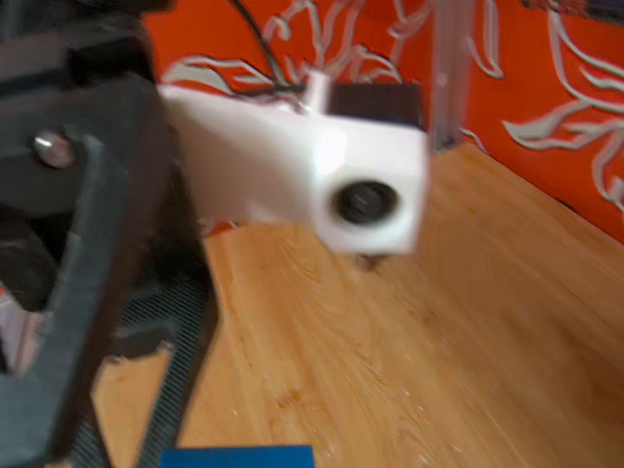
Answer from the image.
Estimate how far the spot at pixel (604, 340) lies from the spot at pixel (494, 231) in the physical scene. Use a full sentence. A straight line from the spot at pixel (494, 231) to the spot at pixel (604, 340) would be 185 mm long.
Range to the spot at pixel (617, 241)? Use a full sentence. The depth of the spot at pixel (617, 241) is 604 mm.
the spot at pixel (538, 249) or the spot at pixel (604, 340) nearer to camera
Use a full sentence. Of the spot at pixel (538, 249) and the spot at pixel (604, 340), the one in front from the camera's view is the spot at pixel (604, 340).
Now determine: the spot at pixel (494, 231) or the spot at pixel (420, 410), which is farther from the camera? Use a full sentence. Of the spot at pixel (494, 231) and the spot at pixel (420, 410), the one farther from the camera is the spot at pixel (494, 231).
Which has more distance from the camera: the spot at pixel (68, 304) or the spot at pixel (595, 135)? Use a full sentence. Of the spot at pixel (595, 135) and the spot at pixel (68, 304), the more distant from the viewpoint is the spot at pixel (595, 135).
